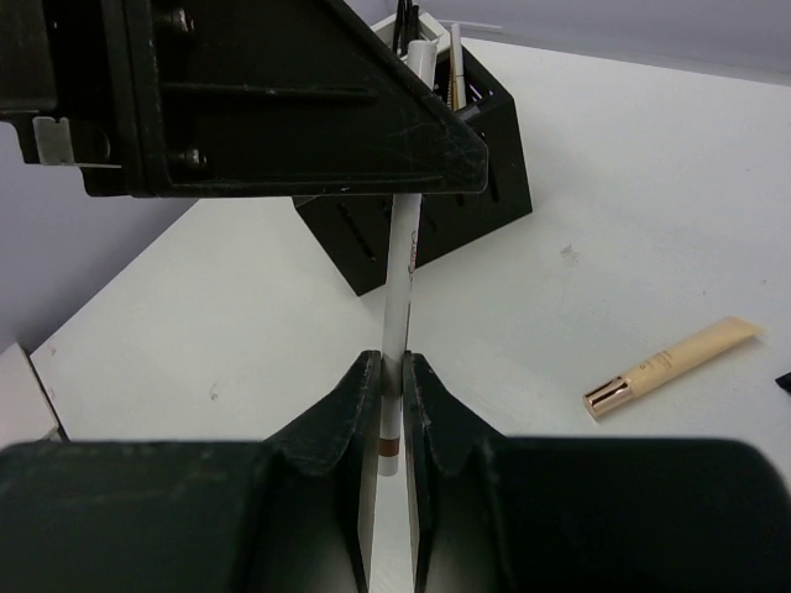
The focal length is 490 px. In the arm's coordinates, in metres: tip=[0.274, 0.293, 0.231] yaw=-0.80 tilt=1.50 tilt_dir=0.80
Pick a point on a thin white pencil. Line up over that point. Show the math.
Thin white pencil: pixel (402, 272)
Spot straight below the gripper: (391, 362)
Gap right in the picture ≈ 0.010 m
Gap up in the picture ≈ 0.019 m
Picture right, in the arm's axes = (cos(yaw), sin(yaw)) = (cos(-0.80), sin(-0.80)) = (0.697, -0.717)
Picture up, in the arm's axes = (-sin(yaw), cos(yaw)) = (0.717, 0.697)
Move = gap right × picture right + gap up × picture up = 0.010 × (0.697, -0.717) + 0.019 × (0.717, 0.697) = (0.021, 0.006) m
Goal = tip + move = (0.274, 0.293) + (0.021, 0.006) = (0.295, 0.299) m
Length of the move = √(0.021² + 0.006²) = 0.022 m
Already lined up (within 0.02 m)? 0.022 ≥ 0.02, so no
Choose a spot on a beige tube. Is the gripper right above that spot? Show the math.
Beige tube: pixel (671, 365)
Spot straight below the gripper: (391, 362)
Gap right in the picture ≈ 0.125 m
Gap up in the picture ≈ 0.086 m
Picture right, in the arm's axes = (cos(yaw), sin(yaw)) = (cos(-0.80), sin(-0.80)) = (0.697, -0.717)
Picture up, in the arm's axes = (-sin(yaw), cos(yaw)) = (0.717, 0.697)
Move = gap right × picture right + gap up × picture up = 0.125 × (0.697, -0.717) + 0.086 × (0.717, 0.697) = (0.149, -0.030) m
Goal = tip + move = (0.274, 0.293) + (0.149, -0.030) = (0.423, 0.263) m
Length of the move = √(0.149² + (-0.030)²) = 0.152 m
Lined up (within 0.02 m)? 0.152 ≥ 0.02, so no
